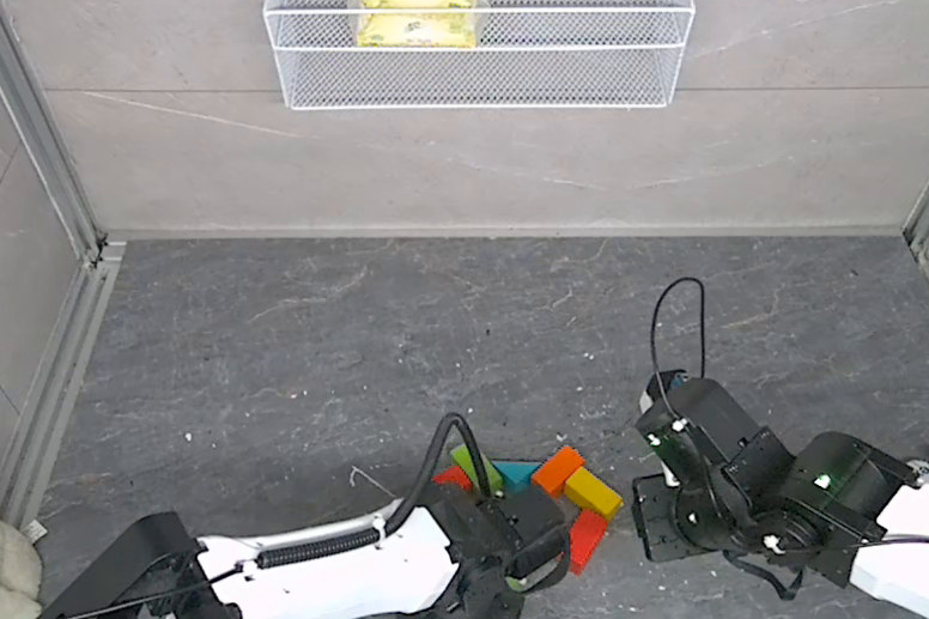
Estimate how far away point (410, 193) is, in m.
1.220
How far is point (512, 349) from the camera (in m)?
1.114
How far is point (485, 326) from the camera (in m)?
1.133
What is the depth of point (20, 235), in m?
1.103
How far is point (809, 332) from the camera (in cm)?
113.3
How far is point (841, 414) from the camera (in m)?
1.050
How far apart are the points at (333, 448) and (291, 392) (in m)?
0.097
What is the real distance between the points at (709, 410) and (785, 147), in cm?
69.2
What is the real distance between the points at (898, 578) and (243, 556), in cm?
37.6
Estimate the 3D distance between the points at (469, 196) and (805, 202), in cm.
47.3
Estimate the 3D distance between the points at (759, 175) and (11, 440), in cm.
103.3
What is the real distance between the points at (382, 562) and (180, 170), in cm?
79.4
